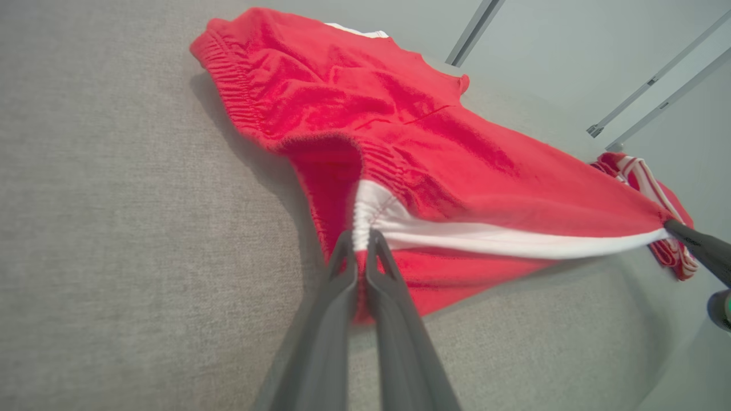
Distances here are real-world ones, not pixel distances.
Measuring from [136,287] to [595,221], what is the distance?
0.931 feet

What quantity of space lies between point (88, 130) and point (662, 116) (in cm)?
157.7

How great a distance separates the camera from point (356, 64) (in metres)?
0.23

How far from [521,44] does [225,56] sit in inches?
38.19

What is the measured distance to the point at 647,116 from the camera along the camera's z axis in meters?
1.05

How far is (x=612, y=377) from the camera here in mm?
210

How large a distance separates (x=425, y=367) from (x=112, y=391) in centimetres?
10.5

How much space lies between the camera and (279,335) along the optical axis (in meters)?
0.12

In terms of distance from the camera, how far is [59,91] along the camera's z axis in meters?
0.13

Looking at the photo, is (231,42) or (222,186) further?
(231,42)

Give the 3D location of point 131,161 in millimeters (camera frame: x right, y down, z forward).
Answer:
(-112, -27, 129)

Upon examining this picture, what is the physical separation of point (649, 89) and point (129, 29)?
65.37 inches

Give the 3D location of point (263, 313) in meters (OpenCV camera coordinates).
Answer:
(-0.044, 0.041, 0.120)

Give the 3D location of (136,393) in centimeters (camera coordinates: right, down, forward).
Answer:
(-7.8, 6.0, 9.0)

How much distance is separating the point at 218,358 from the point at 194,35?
0.751 ft

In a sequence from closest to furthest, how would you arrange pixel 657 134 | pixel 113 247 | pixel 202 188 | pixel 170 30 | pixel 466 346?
pixel 113 247, pixel 202 188, pixel 466 346, pixel 170 30, pixel 657 134

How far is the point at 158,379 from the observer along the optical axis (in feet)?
0.31

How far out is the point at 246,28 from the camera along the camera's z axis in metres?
0.17

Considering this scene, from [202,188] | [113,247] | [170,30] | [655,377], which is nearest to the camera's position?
[113,247]

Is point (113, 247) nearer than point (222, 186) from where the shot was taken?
Yes

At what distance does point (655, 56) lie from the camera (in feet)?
3.34

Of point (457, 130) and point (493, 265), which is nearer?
point (493, 265)

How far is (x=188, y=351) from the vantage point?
4.04 inches
